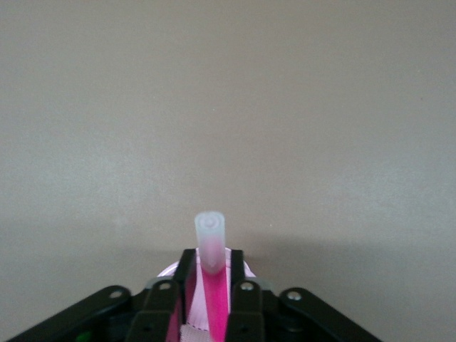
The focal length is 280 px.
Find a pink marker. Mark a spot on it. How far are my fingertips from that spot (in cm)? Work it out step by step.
Where the fingertips would meet: pixel (212, 278), depth ≈ 16.4 cm
Pink marker: pixel (209, 222), depth ≈ 15.7 cm
Forward = object depth - fingertip depth = 15.7 - 16.4 = -0.7 cm
Right of the fingertips ≈ -0.1 cm
Down from the fingertips ≈ -3.5 cm
Straight-line distance = sqrt(forward^2 + right^2 + down^2) = sqrt((-0.7)^2 + (-0.1)^2 + (-3.5)^2) = 3.6 cm
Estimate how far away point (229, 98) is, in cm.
30.2
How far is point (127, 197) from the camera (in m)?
0.284
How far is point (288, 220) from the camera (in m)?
0.284
